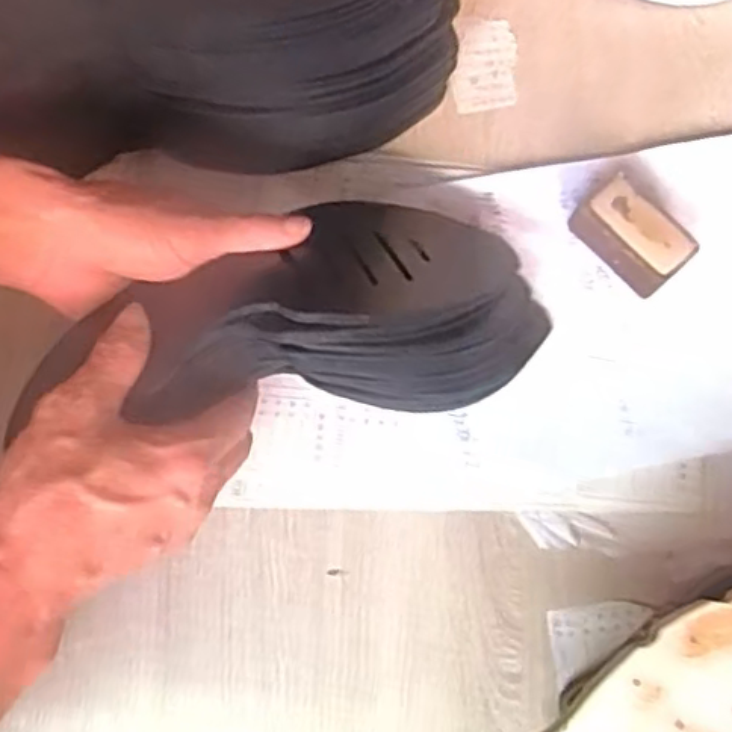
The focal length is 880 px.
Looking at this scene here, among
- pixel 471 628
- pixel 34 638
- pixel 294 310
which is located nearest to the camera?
pixel 34 638

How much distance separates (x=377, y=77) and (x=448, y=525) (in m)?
0.26

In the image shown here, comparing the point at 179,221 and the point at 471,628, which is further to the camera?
the point at 471,628

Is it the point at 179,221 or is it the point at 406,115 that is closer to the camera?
the point at 179,221

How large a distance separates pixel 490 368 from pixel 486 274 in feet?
0.17

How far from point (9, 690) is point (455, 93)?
0.42 m

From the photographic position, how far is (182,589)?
0.50 metres

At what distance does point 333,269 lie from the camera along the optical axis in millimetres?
428

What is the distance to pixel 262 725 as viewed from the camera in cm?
49.5

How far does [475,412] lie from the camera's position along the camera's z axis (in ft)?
1.71

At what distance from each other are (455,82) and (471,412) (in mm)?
219

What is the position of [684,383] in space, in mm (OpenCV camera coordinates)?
(188, 9, 521)

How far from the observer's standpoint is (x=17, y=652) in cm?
33.9

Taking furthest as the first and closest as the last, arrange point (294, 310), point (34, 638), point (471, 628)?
point (471, 628), point (294, 310), point (34, 638)

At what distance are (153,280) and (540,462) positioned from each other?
0.25m

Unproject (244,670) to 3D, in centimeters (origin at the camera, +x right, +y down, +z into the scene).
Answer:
(-6.7, 16.7, 49.9)

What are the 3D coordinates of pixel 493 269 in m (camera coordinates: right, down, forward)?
(0.070, -0.053, 0.478)

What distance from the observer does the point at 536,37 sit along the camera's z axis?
58.0cm

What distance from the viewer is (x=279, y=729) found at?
495 millimetres

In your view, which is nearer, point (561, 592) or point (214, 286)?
point (214, 286)

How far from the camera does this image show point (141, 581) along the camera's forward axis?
19.66 inches

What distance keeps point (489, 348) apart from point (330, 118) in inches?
6.27

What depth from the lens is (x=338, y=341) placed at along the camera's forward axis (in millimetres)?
405
